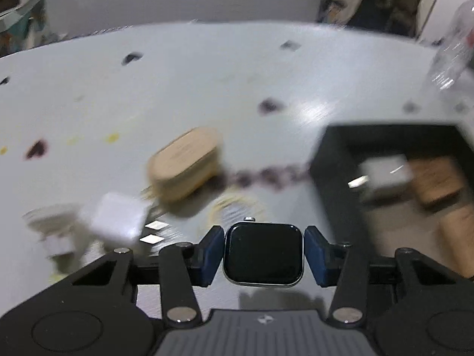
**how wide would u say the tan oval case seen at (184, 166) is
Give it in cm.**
Approximately 4.7 cm

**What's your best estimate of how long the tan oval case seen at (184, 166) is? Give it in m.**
Approximately 0.073 m

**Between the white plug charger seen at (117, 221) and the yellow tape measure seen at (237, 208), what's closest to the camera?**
The white plug charger

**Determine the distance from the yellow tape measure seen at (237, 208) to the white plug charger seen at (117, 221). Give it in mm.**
Approximately 98 mm

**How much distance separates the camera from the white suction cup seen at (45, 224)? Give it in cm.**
Approximately 16.4 cm

